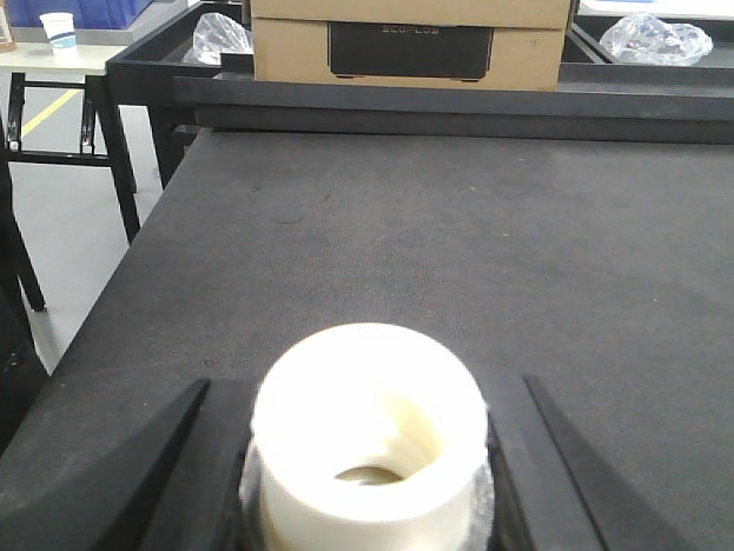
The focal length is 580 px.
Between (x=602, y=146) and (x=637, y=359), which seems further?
(x=602, y=146)

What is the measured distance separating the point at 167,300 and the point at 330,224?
215mm

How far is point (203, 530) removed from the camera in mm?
76

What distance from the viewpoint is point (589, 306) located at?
0.588 meters

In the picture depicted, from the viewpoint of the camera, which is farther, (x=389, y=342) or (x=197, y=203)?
(x=197, y=203)

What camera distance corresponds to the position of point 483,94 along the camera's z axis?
2.871 feet

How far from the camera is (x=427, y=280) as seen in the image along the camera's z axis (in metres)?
0.615

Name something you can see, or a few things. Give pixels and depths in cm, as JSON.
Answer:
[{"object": "white plastic valve", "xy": [368, 429], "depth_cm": 10.8}, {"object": "belt", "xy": [464, 252], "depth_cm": 66.1}]

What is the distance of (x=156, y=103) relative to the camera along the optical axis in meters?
1.300

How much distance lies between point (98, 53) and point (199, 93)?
2.117 ft

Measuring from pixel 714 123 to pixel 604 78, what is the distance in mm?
236

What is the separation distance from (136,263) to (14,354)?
0.500ft

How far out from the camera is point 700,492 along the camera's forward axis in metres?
0.423

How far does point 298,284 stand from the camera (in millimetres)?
606

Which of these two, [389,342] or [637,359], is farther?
[637,359]

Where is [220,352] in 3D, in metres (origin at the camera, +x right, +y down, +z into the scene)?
(-0.130, 0.069, 0.522)

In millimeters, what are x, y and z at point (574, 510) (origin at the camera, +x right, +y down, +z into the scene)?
(26, 30, 76)

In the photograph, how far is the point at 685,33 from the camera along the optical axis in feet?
4.864
